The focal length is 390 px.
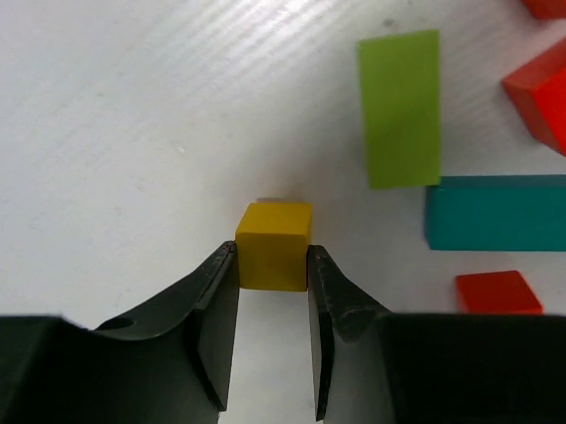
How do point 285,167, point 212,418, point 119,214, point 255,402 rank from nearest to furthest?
point 212,418 < point 285,167 < point 119,214 < point 255,402

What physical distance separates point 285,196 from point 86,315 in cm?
13.4

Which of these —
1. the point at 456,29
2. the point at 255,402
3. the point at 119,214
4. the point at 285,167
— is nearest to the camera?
the point at 456,29

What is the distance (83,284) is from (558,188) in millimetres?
213

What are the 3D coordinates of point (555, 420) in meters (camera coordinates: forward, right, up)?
(0.028, 0.020, -0.015)

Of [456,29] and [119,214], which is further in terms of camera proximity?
[119,214]

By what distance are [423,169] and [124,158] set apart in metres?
0.12

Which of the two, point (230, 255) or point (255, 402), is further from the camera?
point (255, 402)

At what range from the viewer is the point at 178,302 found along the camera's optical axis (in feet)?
0.29

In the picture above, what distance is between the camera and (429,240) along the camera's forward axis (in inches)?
5.69

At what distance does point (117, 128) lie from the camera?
15.9 centimetres

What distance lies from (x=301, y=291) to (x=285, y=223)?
0.05 meters

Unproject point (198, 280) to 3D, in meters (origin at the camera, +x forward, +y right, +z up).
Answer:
(0.103, -0.022, -0.018)

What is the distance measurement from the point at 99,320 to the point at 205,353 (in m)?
0.18

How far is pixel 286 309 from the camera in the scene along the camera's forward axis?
0.19 metres

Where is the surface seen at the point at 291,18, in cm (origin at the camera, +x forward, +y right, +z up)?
(13.0, 0.3, 6.5)

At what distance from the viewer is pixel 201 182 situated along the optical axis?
6.43 inches

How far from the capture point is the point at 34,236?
19.2cm

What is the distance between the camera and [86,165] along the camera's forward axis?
6.65 inches

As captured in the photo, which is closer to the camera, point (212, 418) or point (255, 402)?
point (212, 418)

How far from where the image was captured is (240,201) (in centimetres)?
16.4

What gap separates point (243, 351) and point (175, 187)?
0.280ft

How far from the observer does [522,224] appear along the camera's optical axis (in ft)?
0.45
